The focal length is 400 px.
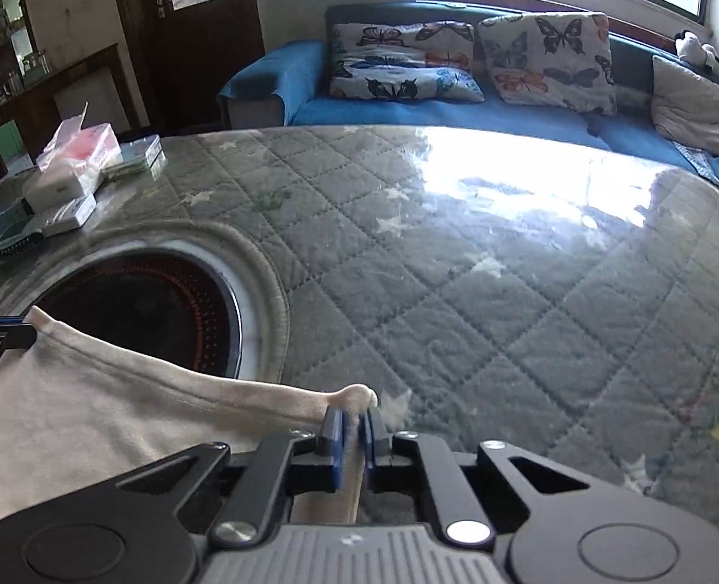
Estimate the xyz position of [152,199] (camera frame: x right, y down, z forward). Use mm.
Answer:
(-209, -98, 355)

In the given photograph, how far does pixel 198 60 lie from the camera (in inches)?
81.46

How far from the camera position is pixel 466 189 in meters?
0.323

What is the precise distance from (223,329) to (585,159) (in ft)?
1.314

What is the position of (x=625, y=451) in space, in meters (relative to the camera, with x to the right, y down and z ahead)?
(0.136, 0.078, 0.155)

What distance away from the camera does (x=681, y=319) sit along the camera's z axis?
209mm

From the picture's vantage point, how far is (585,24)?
1.269m

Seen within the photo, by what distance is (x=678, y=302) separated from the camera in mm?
219

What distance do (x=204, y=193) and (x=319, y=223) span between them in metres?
0.136

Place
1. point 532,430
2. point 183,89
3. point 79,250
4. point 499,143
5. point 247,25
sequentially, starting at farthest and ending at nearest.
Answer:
point 183,89, point 247,25, point 499,143, point 79,250, point 532,430

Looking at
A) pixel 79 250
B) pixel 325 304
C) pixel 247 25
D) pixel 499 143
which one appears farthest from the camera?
pixel 247 25

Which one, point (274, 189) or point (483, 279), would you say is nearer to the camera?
point (483, 279)

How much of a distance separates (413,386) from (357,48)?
5.832ft

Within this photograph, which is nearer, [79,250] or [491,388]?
[491,388]

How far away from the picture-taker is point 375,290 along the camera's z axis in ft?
0.800

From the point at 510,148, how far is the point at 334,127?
201mm

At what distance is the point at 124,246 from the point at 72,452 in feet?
0.676

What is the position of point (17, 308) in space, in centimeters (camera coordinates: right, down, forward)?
(-31.4, 0.7, 26.2)

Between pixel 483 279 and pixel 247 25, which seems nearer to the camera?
pixel 483 279

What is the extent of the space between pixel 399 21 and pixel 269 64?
718 mm

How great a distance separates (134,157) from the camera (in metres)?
0.393

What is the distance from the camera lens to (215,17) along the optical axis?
1871 mm

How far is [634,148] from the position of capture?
1.201 metres
